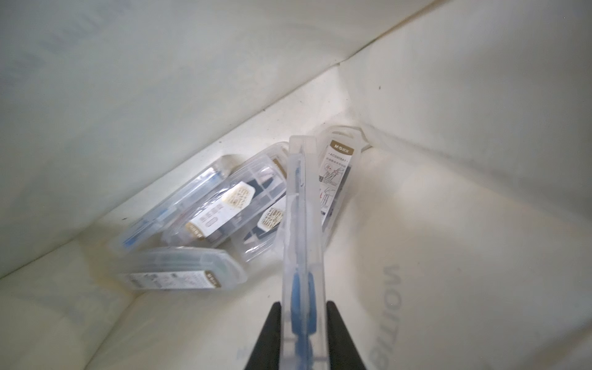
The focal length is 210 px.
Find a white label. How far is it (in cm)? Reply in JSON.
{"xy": [233, 202], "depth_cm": 19.0}
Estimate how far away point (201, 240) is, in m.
0.193
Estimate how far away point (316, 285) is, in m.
0.094
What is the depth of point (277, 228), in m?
0.200
